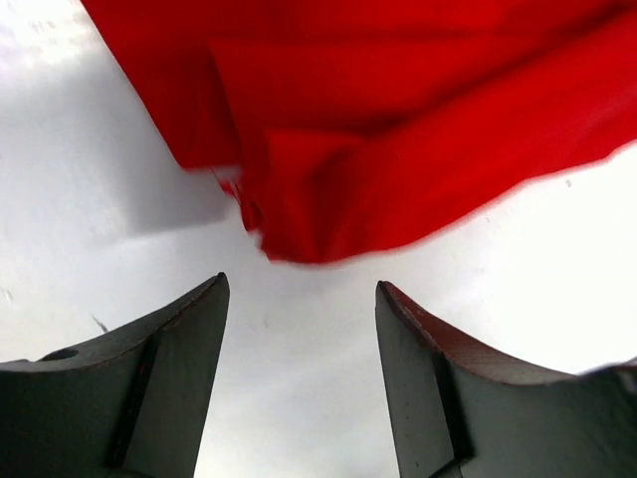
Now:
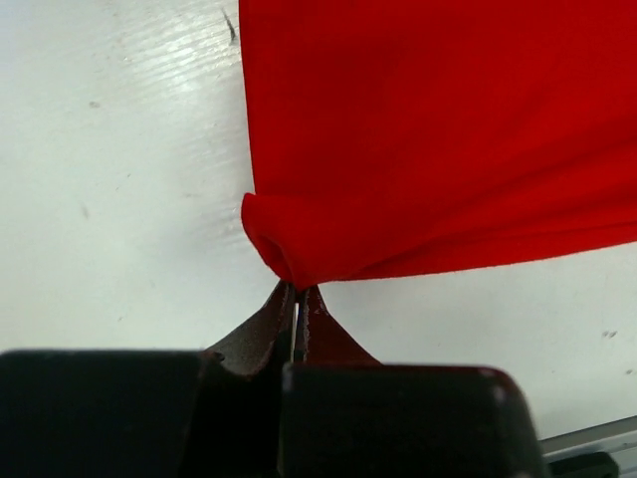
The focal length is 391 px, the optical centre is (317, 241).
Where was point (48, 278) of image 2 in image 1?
out of view
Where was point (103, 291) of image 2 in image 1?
out of view
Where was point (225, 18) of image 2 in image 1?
[93, 320]
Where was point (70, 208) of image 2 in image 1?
out of view
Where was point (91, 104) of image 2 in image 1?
out of view
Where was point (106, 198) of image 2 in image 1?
out of view
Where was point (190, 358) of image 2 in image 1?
on the gripper
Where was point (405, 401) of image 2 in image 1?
on the gripper
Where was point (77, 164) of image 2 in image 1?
out of view
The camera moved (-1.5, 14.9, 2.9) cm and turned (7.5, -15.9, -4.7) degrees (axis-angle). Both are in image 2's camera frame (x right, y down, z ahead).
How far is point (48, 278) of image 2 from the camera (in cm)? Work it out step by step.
Same point in image 1: out of view, so can't triangulate
Depth ≈ 20.6 cm
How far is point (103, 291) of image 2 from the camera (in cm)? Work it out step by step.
Same point in image 1: out of view, so can't triangulate
Depth ≈ 21.1 cm
